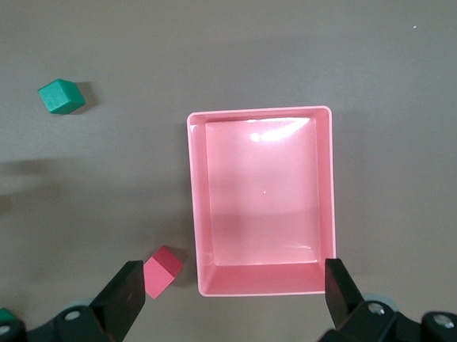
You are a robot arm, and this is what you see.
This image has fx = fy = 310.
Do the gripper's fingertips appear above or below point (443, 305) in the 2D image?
above
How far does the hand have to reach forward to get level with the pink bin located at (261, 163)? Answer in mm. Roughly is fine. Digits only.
445
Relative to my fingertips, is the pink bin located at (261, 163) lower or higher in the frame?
higher
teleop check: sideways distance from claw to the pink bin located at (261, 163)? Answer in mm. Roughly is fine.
right by 28
